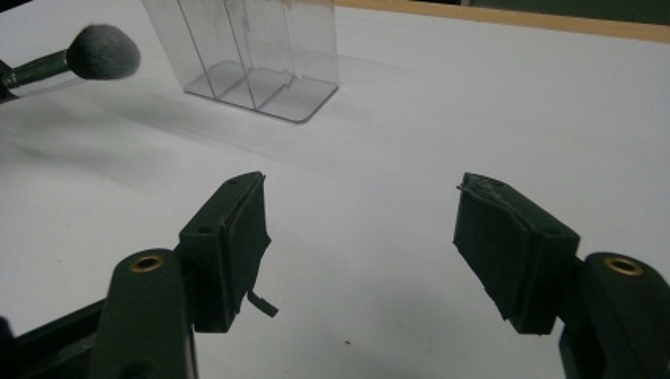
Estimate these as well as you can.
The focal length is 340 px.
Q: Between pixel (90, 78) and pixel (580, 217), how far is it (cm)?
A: 29.5 cm
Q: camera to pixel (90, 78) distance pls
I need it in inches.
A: 8.3 in
